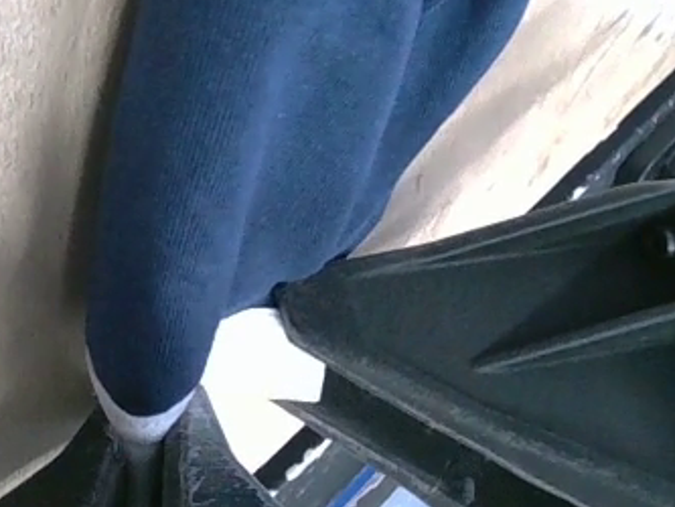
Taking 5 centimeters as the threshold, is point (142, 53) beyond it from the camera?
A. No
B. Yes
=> B
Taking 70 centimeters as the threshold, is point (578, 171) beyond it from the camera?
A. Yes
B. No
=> B
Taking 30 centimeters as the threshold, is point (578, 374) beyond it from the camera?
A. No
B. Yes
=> A
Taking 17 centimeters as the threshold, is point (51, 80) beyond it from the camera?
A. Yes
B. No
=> B
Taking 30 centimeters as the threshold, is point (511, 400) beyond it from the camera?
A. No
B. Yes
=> A
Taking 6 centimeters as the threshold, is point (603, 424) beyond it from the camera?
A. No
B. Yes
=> B
